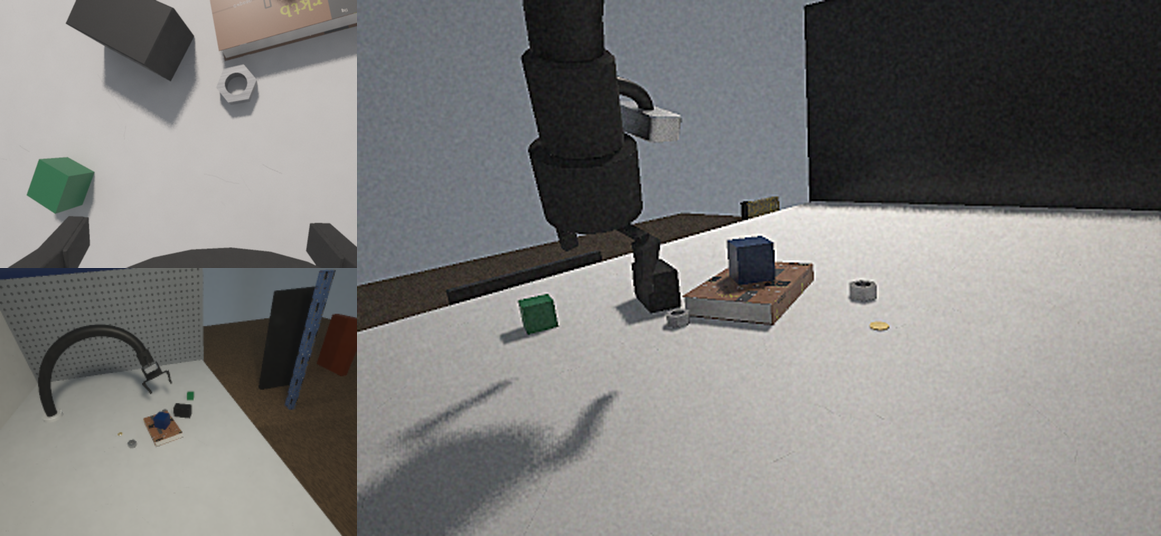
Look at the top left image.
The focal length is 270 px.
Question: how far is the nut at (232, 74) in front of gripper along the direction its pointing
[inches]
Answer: 3.8 in.

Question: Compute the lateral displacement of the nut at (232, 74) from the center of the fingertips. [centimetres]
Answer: It comes to 3.0 cm right.

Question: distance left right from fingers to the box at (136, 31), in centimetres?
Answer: I'd say 3.9 cm left.

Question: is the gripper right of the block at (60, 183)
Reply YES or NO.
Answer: YES

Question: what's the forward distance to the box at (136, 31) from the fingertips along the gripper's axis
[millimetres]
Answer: 82 mm forward.

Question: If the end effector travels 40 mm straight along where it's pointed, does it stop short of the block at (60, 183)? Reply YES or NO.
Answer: YES

